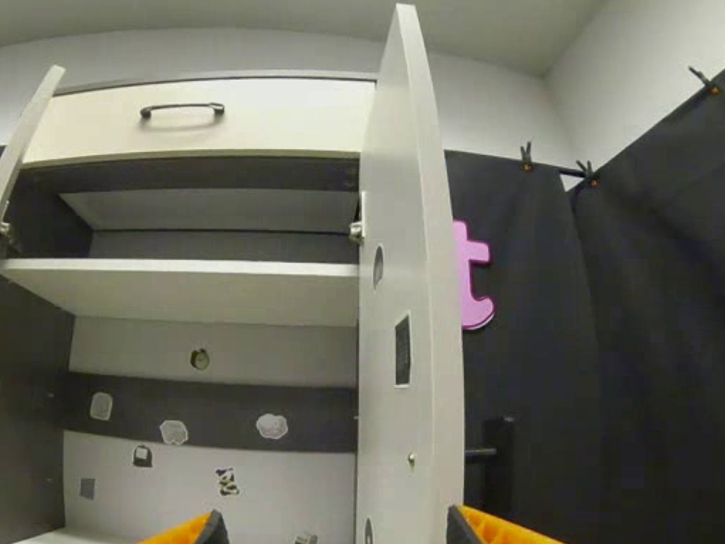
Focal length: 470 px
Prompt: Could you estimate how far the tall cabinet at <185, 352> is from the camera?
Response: about 30.0 inches

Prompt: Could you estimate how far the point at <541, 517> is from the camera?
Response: about 33.0 inches

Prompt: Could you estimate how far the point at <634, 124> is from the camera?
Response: about 65.0 inches

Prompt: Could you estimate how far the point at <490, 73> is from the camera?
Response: about 95.0 inches

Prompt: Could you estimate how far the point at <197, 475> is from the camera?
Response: about 26.6 inches

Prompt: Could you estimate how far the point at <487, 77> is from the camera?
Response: about 93.9 inches

